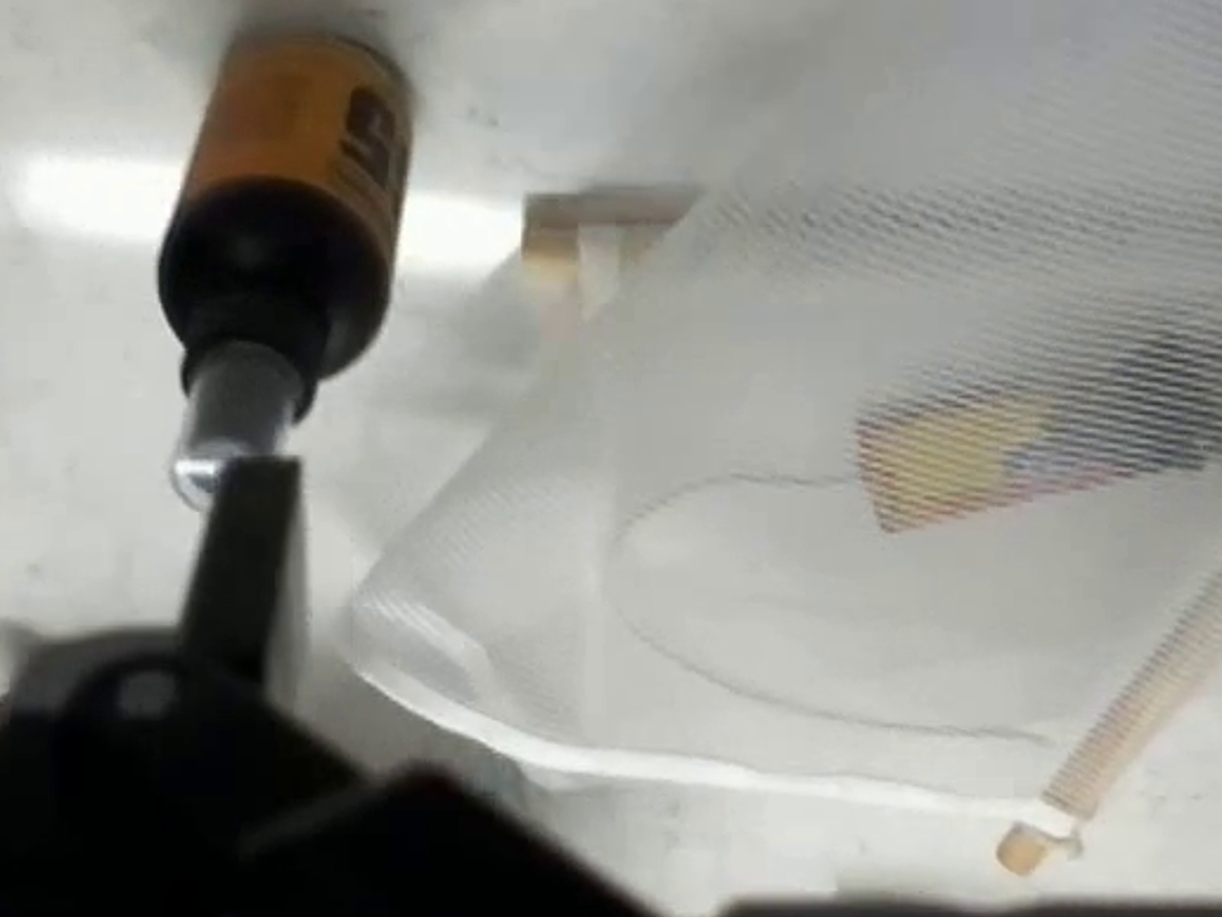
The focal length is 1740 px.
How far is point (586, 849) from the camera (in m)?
0.592
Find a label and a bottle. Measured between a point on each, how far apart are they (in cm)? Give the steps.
Label: at (304, 112), depth: about 36.8 cm
Bottle: at (273, 271), depth: about 34.1 cm
Difference in the image plane: about 3.5 cm
Depth difference = 36.8 - 34.1 = 2.7 cm
Straight-line distance = sqrt(difference in the image plane^2 + depth difference^2) = sqrt(3.5^2 + 2.7^2) = 4.4 cm
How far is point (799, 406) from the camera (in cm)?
44.9
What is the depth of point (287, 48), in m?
0.390
